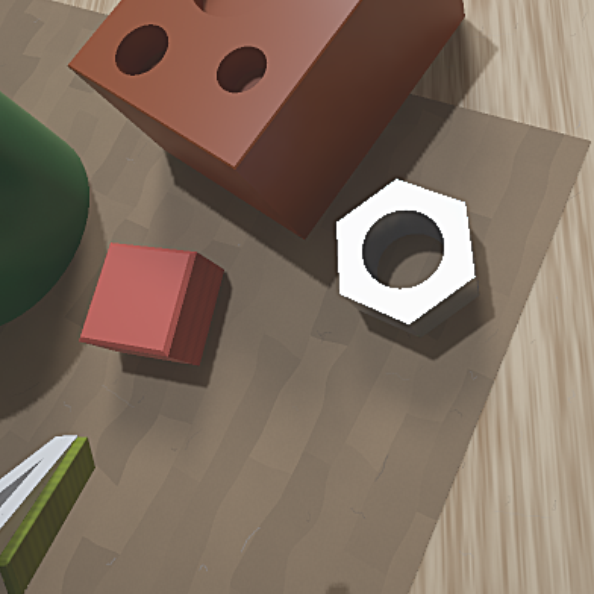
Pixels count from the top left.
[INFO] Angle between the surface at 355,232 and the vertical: 89°
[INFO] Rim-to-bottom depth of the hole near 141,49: 1.2 centimeters
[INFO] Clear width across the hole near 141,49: 1.8 centimeters
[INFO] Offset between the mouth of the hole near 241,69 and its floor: 1.0 centimeters
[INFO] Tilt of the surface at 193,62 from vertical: 90°
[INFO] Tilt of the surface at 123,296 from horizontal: 0°
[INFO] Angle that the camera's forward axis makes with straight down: 26°
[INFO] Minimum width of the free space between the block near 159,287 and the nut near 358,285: 4.7 centimeters
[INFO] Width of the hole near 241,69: 1.5 centimeters
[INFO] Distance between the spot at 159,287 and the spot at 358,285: 6.4 centimeters
